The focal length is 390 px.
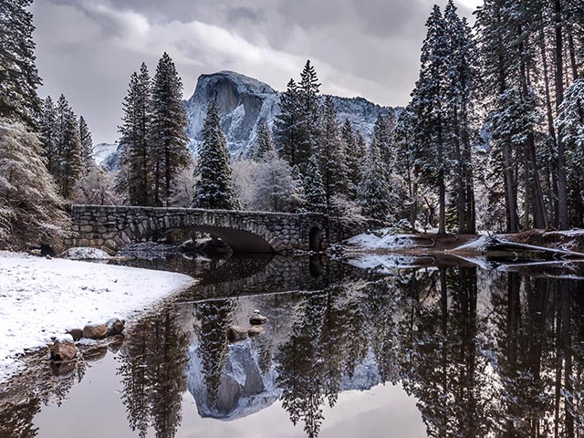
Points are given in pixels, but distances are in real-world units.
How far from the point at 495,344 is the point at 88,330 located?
6.10m

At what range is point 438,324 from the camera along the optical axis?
6912 mm

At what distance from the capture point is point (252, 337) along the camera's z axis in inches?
256

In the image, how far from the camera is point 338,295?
10.6 meters

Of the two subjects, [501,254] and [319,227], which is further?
[319,227]

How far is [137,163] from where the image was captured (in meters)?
34.9

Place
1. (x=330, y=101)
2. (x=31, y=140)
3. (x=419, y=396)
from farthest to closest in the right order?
(x=330, y=101), (x=31, y=140), (x=419, y=396)

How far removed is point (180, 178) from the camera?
3770 centimetres

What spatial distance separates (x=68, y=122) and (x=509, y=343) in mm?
48003

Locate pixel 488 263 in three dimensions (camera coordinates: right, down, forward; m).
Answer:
(9.49, 2.13, 18.81)

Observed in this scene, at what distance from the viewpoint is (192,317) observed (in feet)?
25.9

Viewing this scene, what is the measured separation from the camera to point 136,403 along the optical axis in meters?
3.98

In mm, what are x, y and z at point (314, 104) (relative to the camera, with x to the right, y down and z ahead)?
(2386, -12203, 41671)

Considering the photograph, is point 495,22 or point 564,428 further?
point 495,22

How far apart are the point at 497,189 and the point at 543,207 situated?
16150 millimetres

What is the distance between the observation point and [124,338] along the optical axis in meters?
6.23

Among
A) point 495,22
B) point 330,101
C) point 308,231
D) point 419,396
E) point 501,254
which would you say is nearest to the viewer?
point 419,396

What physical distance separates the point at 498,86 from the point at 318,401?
1109 inches

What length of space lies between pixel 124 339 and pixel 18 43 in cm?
2310

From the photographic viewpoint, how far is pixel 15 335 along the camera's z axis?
5524 mm

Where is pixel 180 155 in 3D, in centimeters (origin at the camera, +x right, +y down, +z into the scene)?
(-981, -557, 3441)

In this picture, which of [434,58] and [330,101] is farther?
[330,101]

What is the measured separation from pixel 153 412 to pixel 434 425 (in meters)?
2.61
